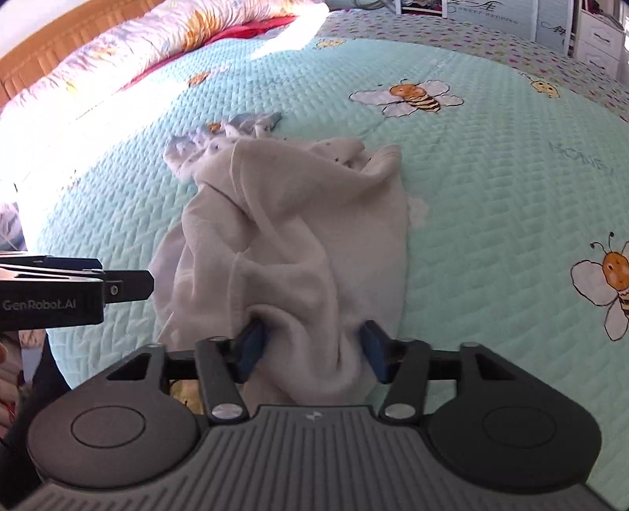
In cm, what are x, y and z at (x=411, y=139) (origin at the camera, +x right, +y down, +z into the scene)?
(11.4, -13.8, 31.7)

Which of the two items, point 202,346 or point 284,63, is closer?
point 202,346

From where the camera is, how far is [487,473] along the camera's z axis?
0.033m

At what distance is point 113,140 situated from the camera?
50.7cm

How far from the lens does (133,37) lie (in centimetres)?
64.1

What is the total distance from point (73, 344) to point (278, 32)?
1.284m

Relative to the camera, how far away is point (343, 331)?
0.144 meters

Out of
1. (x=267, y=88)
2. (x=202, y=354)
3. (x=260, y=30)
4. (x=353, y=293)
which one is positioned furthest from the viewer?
(x=260, y=30)

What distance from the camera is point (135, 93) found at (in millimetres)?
697

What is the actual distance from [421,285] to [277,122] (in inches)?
12.13

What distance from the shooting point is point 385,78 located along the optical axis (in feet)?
1.488

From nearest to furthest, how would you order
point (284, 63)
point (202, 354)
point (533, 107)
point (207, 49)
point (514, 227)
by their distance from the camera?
point (202, 354), point (514, 227), point (533, 107), point (284, 63), point (207, 49)

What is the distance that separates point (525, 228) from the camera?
21.7 centimetres

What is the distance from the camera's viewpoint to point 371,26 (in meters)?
0.850

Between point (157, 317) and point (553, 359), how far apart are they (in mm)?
306

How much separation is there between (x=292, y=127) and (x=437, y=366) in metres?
0.361

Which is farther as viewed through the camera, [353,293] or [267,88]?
[267,88]

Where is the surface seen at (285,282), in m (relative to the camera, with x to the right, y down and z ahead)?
(-0.014, 0.013, 0.139)

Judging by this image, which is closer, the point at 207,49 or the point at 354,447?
the point at 354,447

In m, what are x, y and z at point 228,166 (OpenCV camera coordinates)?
(-0.052, -0.054, 0.165)

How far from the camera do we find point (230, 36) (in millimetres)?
923

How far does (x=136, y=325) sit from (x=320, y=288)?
175 mm

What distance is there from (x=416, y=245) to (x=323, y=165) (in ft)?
0.319
